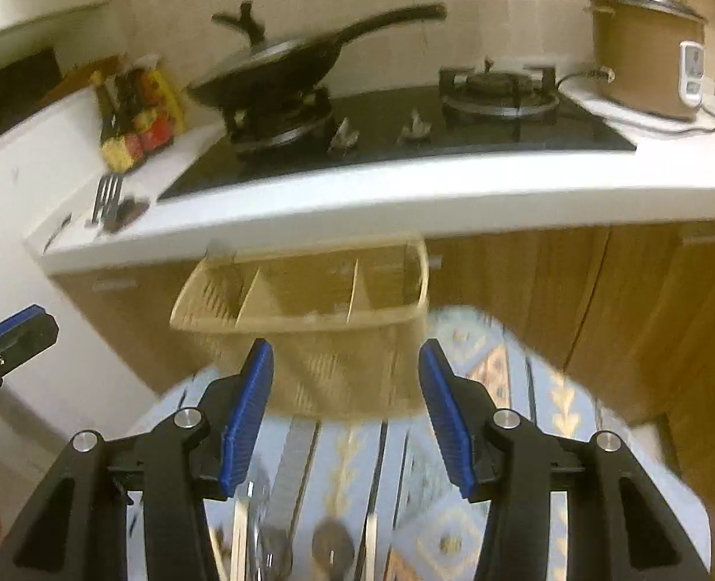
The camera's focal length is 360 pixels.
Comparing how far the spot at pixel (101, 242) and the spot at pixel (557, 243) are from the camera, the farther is the spot at pixel (101, 242).
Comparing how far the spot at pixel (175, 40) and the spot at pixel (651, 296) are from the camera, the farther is the spot at pixel (175, 40).
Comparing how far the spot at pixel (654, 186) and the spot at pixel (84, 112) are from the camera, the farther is the spot at pixel (84, 112).
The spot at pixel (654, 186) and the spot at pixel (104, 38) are 131.2 cm apart.
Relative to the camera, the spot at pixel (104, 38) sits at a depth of 66.9 cm.
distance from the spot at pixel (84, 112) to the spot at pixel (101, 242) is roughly 46.6 cm
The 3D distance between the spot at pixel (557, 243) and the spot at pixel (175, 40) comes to 102.3 cm.
